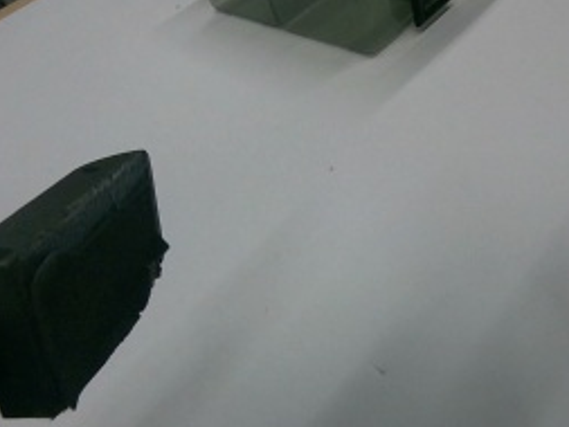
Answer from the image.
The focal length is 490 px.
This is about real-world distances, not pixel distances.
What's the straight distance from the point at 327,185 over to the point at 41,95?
19.5 cm
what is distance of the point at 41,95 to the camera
28.3 cm
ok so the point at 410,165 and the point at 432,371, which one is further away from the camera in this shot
the point at 410,165
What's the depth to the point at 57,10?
37.2 cm
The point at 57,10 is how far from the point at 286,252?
31.6 cm
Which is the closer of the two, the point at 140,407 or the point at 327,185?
the point at 140,407
